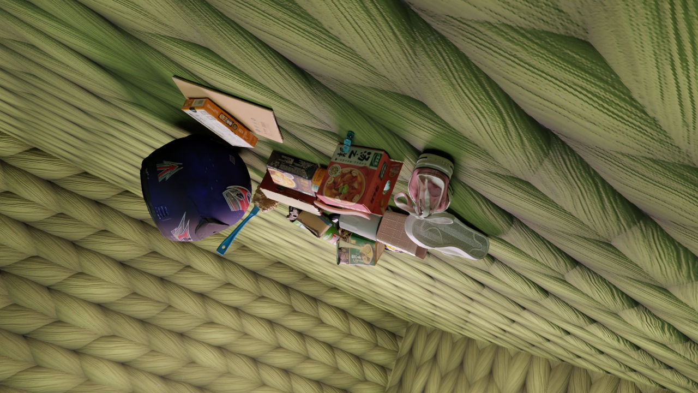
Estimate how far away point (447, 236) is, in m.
1.070
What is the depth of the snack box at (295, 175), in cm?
118.7
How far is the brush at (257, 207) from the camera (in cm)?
142.4
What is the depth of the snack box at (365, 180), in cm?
92.5
